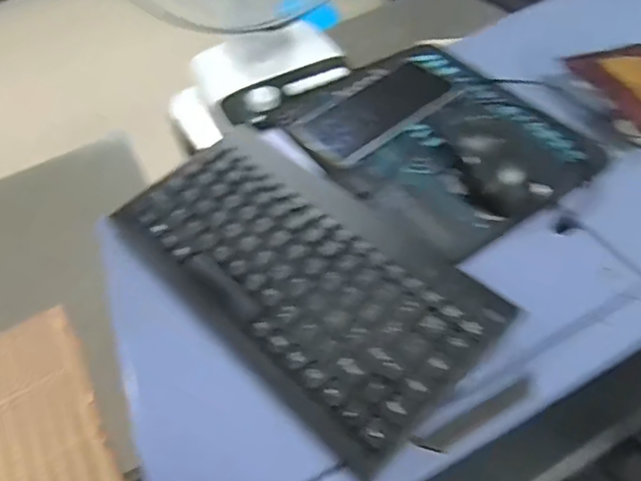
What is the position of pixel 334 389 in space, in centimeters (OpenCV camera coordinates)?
(0.9, 9.0, 34.4)

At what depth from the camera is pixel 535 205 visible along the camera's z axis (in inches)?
17.50

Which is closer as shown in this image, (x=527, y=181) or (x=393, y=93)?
(x=527, y=181)

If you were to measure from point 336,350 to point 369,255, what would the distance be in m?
0.076

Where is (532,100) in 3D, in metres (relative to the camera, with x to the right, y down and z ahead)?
(0.203, -0.134, 0.536)

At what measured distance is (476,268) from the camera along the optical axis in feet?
1.352

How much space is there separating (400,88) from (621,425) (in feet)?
1.136

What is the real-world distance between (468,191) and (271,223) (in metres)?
0.168

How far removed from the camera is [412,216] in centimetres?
44.9

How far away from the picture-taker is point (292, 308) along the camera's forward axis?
38.3cm

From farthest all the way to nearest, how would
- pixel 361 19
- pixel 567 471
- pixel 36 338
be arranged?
pixel 361 19 → pixel 36 338 → pixel 567 471

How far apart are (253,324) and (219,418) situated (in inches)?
2.51

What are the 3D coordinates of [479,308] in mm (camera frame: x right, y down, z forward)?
(105, 44, 373)

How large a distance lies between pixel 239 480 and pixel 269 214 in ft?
0.622

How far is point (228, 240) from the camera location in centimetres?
42.4

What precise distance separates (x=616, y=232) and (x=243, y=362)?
0.296 meters

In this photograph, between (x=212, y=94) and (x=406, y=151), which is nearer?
(x=406, y=151)

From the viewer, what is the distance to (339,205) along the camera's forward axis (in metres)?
0.436

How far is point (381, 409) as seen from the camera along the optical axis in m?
0.334

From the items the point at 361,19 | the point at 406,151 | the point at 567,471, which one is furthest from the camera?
the point at 361,19

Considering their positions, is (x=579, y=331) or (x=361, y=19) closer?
(x=579, y=331)

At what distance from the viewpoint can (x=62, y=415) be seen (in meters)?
0.669

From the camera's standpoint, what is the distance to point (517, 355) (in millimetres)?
371
